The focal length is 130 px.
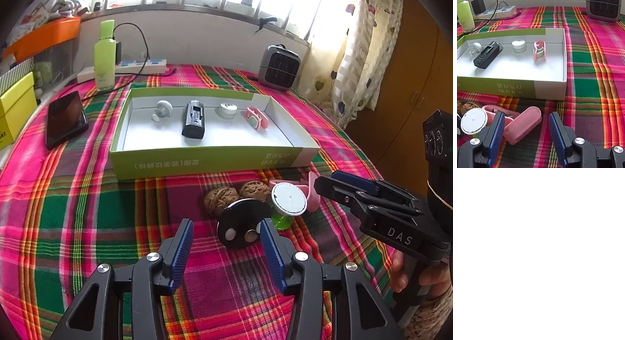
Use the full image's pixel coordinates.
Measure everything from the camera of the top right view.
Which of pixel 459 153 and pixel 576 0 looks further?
pixel 576 0

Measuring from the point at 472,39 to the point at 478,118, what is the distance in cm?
23.9

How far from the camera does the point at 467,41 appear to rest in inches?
11.45

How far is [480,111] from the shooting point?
0.136m

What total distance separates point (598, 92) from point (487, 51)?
210mm

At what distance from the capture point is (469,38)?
0.284 metres

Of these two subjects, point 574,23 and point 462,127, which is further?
point 574,23

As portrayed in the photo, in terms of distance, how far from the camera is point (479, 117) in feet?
0.428

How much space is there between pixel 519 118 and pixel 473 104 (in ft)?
0.217

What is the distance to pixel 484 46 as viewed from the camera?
0.294m

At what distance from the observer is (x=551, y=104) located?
0.574 ft

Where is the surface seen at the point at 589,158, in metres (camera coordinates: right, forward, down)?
(0.029, 0.064, 0.042)

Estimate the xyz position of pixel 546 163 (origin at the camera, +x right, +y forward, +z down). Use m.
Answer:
(0.007, 0.124, 0.084)

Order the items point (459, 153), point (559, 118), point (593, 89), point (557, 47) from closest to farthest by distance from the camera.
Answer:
point (459, 153)
point (559, 118)
point (593, 89)
point (557, 47)

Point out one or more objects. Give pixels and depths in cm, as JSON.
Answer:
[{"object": "green box lid", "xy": [491, 86], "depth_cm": 17.5}, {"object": "white-topped green spool", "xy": [474, 121], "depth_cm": 12.7}]

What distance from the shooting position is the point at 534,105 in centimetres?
17.6

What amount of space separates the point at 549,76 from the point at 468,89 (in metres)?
0.130

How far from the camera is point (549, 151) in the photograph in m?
0.133
